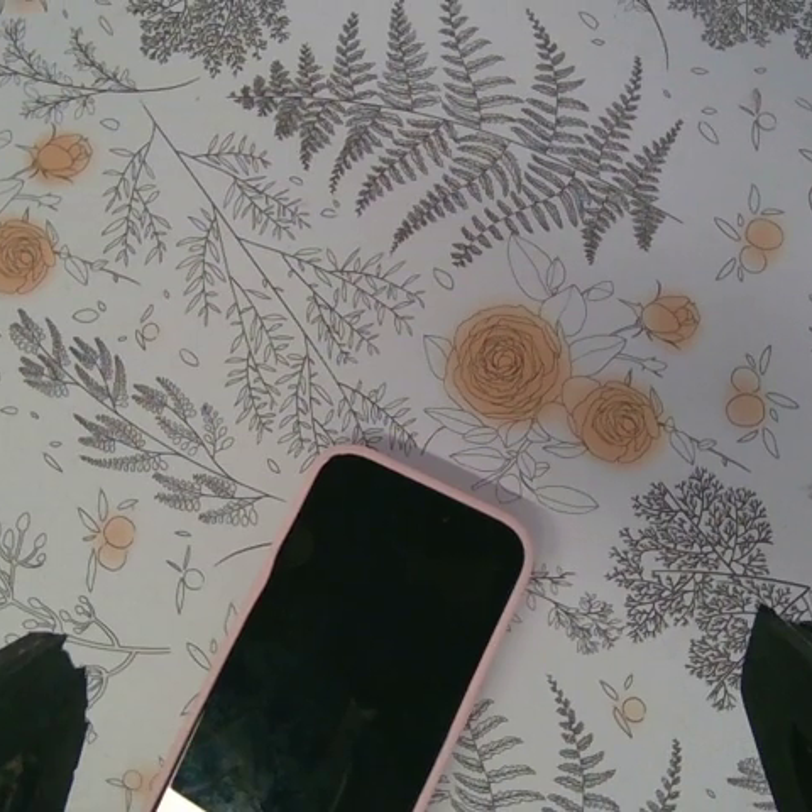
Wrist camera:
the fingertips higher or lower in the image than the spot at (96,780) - higher
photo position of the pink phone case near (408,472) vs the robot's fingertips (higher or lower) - higher
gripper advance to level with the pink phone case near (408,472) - 12.4 cm
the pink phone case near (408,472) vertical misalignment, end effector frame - 4.2 cm down
